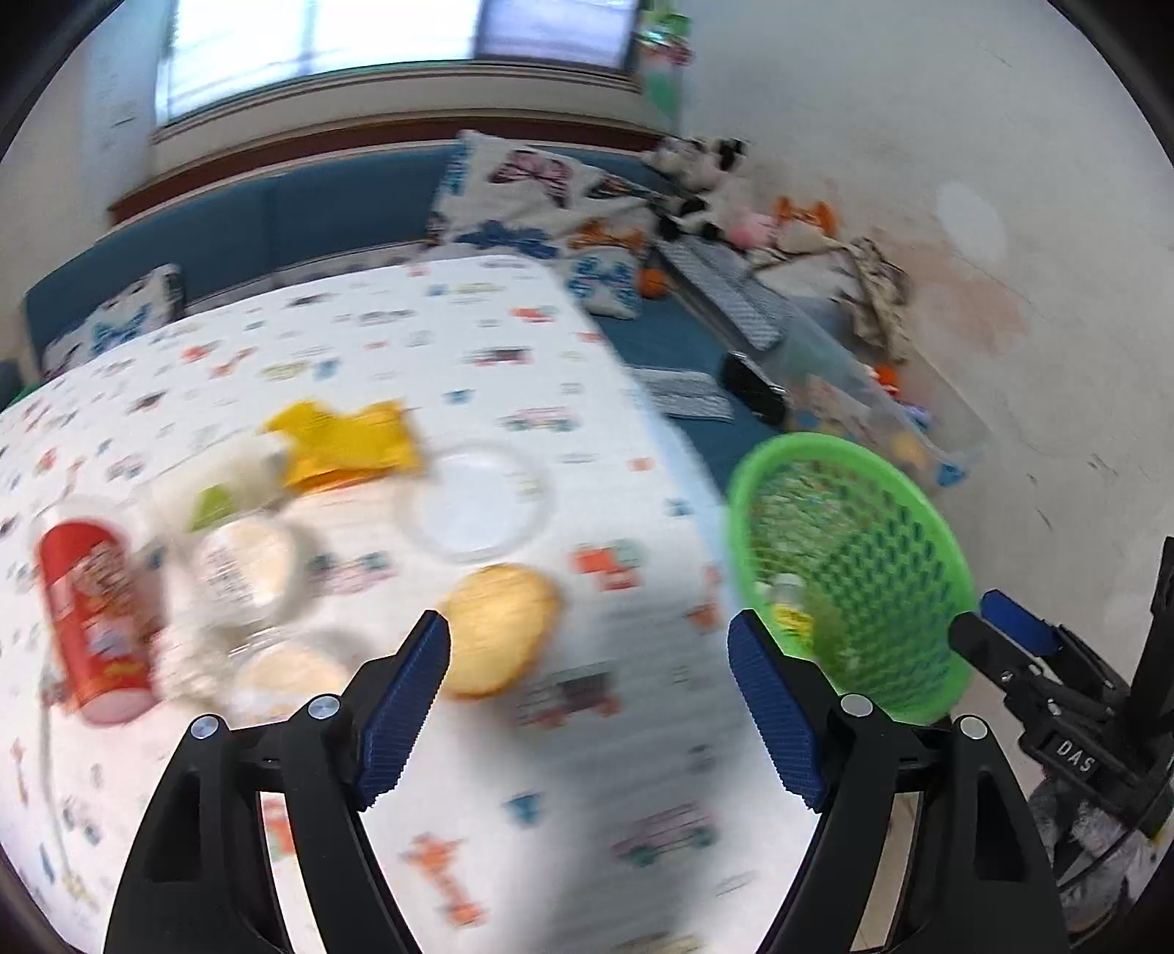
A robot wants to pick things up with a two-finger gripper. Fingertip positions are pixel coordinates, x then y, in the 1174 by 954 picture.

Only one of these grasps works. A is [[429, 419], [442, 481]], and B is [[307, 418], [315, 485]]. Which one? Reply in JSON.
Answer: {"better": "B", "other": "misses"}

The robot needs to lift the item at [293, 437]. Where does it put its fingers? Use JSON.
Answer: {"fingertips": [[316, 478], [384, 393]]}

